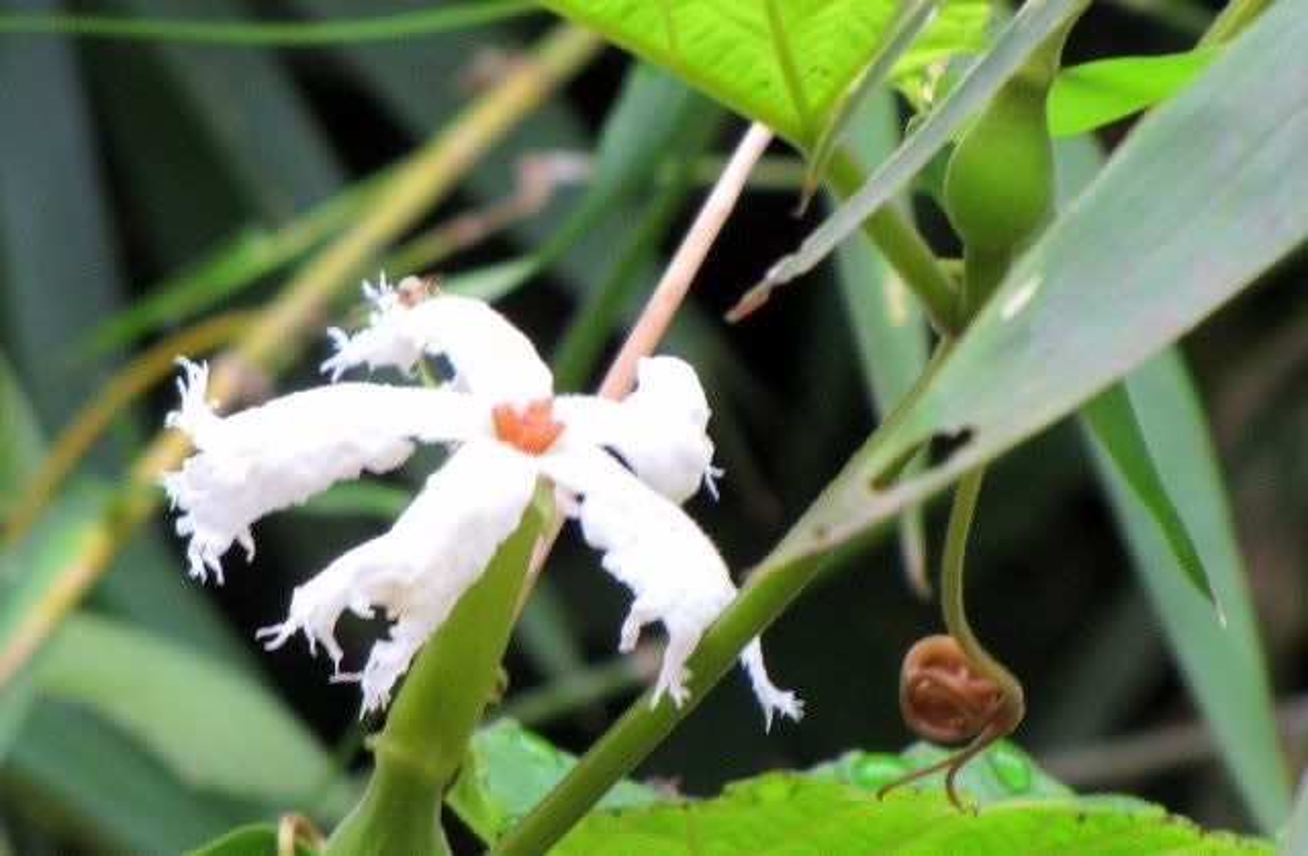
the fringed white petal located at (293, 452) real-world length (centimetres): 2.3
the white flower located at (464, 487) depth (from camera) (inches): 9.4
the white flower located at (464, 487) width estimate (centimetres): 3.9
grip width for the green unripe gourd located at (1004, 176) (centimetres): 0.8
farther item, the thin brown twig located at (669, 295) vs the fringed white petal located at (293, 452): thin brown twig
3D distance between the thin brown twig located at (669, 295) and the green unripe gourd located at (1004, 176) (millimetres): 68
